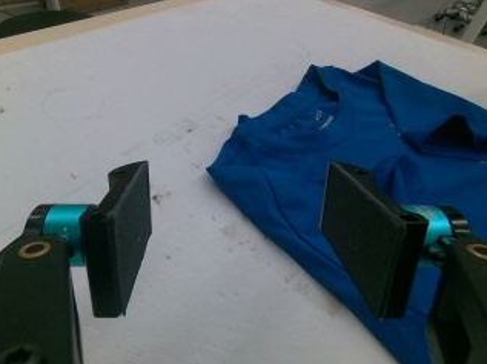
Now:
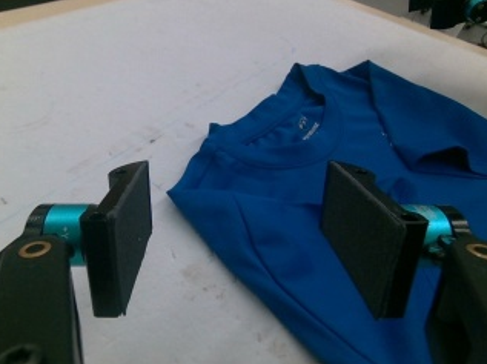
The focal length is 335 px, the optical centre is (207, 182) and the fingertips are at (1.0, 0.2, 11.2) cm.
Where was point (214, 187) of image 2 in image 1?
[245, 164]
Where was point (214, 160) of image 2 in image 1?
[244, 144]
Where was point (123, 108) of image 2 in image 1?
[163, 104]
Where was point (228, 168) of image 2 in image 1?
[256, 151]
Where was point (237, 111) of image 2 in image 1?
[261, 106]
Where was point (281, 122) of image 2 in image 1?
[300, 115]
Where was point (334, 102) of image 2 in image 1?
[346, 98]
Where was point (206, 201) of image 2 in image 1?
[240, 175]
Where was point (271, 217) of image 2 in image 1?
[294, 188]
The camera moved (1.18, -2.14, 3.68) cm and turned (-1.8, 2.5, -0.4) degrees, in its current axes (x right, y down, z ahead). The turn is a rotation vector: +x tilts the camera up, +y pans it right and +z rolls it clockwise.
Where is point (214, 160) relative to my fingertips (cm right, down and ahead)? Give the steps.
Same point in image 1: (244, 144)
Lens distortion: small
With the camera's turn undone = (244, 144) rotated by (1.8, -2.5, 0.4) degrees = (230, 134)
Shift in y = 134 − 160 = -26 px
Pixels from centre = 134 − 182 = -48 px
Depth = (focal length × move down − pixels from centre × move ahead) ÷ shift = (335 × (-2.14) − (-48) × 3.68) ÷ (-26) = (-716.9 − (-176.64)) ÷ (-26) = -540.26 ÷ (-26) = 20.8 cm
Right of the camera = (x − centre x) × depth ÷ focal length = (214 − 207) × 20.8 ÷ 335 = 0.4 cm
Down from the camera = (y − centre y) × depth ÷ focal length = (160 − 182) × 20.8 ÷ 335 = -1.4 cm
Offset = (right, down, depth) − fingertips = (0.4, -1.4, 20.8) − (1.0, 0.2, 11.2) = (-0.6, -1.6, 9.6) cm
If I closed now, would that point be between the fingertips? no
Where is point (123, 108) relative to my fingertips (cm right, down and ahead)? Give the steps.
Same point in image 1: (163, 104)
Lens distortion: small
With the camera's turn undone = (163, 104) rotated by (1.8, -2.5, 0.4) degrees = (148, 92)
Shift in x = 148 − 123 = 25 px
Pixels from centre = 148 − 207 = -59 px
Depth = (focal length × move right − pixels from centre × move ahead) ÷ shift = (335 × 1.18 − (-59) × 3.68) ÷ 25 = (395.3 − (-217.12)) ÷ 25 = 612.42 ÷ 25 = 24.5 cm
Right of the camera = (x − centre x) × depth ÷ focal length = (123 − 207) × 24.5 ÷ 335 = -6.1 cm
Down from the camera = (y − centre y) × depth ÷ focal length = (108 − 182) × 24.5 ÷ 335 = -5.4 cm
Offset = (right, down, depth) − fingertips = (-6.1, -5.4, 24.5) − (1.0, 0.2, 11.2) = (-7.1, -5.6, 13.3) cm
If I closed now, would that point be between the fingertips? no
